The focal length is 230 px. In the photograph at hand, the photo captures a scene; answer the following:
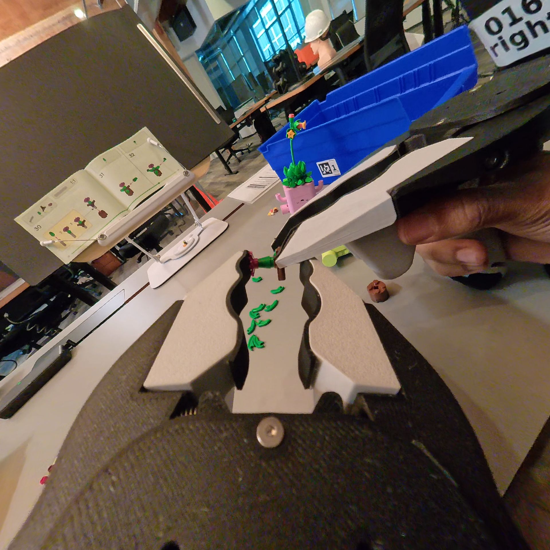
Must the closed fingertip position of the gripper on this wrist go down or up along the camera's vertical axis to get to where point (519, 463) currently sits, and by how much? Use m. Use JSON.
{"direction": "down", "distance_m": 0.106}

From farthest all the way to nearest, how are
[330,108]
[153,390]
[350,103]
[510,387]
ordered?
[330,108] → [350,103] → [510,387] → [153,390]

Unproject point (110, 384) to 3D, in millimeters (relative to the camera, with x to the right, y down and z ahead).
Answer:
(-45, 30, 63)

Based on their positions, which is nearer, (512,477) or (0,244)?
(512,477)

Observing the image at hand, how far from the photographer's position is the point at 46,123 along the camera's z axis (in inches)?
15.41

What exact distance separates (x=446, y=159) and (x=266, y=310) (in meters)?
0.21

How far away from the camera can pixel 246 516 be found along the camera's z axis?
39 millimetres

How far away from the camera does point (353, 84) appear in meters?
0.46

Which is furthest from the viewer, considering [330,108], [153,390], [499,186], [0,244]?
[330,108]

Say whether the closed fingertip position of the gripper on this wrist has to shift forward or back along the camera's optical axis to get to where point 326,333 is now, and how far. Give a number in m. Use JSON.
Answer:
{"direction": "back", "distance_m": 0.074}

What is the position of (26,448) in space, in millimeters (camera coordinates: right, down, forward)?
(-350, 245, 325)

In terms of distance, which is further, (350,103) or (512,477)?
(350,103)

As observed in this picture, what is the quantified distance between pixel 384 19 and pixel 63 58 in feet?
6.95

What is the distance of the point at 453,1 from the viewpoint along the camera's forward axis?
3.25m

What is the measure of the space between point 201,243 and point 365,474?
1.801 feet

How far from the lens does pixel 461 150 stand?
0.311 feet

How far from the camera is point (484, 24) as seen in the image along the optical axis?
11.9cm

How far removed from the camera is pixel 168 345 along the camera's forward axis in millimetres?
74

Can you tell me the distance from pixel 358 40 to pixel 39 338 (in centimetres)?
390.2

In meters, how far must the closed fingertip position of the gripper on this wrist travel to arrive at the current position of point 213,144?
0.43

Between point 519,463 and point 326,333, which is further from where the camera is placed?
point 519,463

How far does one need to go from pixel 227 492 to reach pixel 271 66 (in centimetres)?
299.0

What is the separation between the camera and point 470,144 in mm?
95

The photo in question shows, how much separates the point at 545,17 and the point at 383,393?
0.578ft

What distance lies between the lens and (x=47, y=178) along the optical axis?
0.39 metres

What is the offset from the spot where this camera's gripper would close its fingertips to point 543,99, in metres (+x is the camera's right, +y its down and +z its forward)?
(0.106, -0.055, -0.062)

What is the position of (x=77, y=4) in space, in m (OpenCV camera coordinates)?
(-3.060, -4.193, 3.580)
